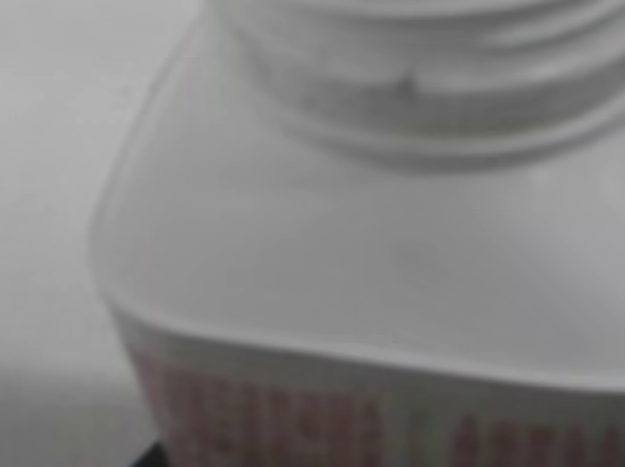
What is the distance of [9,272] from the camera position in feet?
0.640

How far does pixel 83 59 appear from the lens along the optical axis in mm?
261

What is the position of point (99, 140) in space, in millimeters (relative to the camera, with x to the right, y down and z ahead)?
(-54, -24, 233)

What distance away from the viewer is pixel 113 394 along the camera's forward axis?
17.3 cm

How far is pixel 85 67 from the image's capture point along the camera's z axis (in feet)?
0.849

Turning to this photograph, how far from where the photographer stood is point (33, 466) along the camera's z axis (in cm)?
16.1

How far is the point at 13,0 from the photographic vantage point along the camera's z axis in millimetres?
284

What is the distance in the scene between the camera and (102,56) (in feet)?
0.865

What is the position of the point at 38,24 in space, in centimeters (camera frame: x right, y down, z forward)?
(-8.2, -6.4, 27.4)

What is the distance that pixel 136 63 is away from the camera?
0.263 metres

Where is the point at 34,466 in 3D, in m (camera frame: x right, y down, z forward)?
(-0.047, 0.040, 0.161)

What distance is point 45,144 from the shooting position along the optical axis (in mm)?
230
